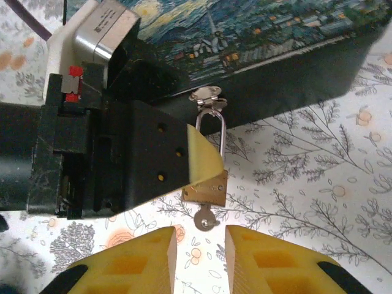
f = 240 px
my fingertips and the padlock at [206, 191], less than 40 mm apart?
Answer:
nope
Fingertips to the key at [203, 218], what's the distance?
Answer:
around 62 mm
